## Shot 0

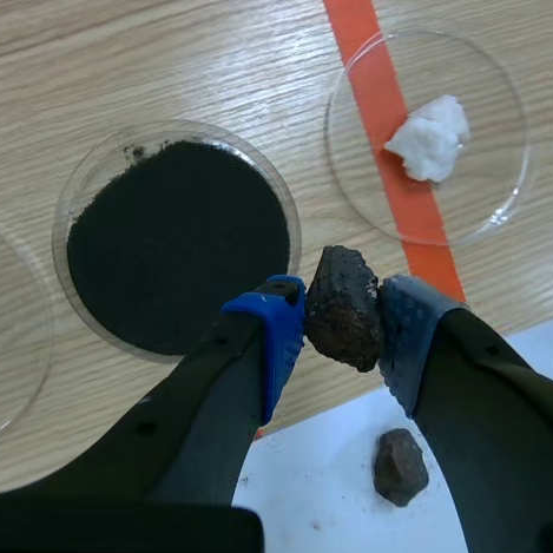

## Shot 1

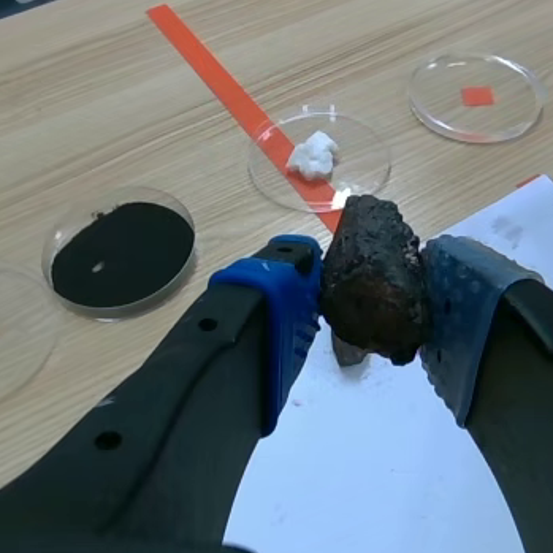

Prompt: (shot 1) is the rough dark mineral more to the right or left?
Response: right

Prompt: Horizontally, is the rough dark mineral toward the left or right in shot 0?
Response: right

